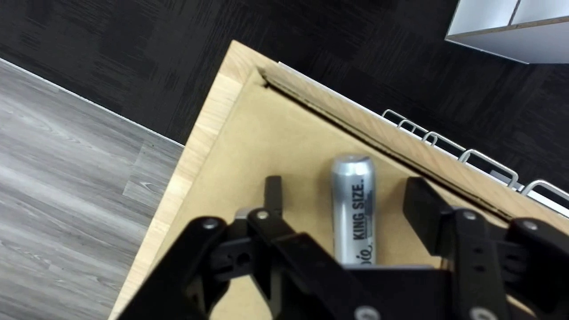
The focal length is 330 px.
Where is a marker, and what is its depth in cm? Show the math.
Position in the image: (354, 213)
Edges: (333, 210), (374, 210)
Span in the image = 374 - 333 = 41 px
True span ~ 1.9 cm
Distance = focal length * true span / span in the image = 330 * 1.9 / 41 = 15.3 cm
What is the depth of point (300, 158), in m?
0.164
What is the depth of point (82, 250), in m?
1.258
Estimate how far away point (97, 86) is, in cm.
108.5
